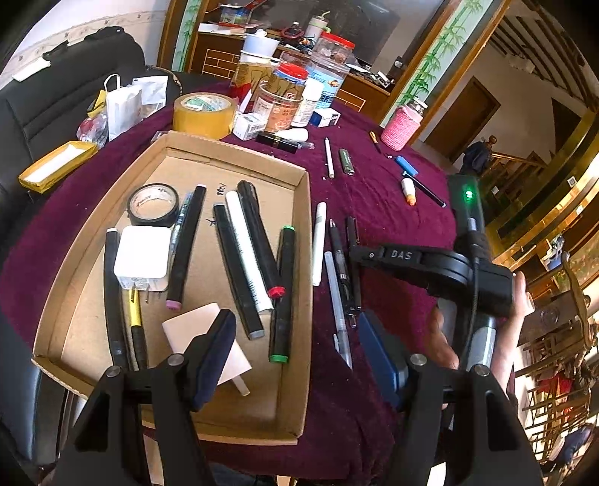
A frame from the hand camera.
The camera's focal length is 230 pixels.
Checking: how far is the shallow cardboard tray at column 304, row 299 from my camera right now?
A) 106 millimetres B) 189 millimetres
B
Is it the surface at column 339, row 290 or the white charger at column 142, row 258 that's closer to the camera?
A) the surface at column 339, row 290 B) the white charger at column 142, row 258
B
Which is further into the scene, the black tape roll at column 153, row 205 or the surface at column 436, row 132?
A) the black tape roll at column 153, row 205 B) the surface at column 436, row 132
B
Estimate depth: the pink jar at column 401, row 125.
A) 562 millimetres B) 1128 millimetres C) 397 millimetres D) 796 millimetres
A
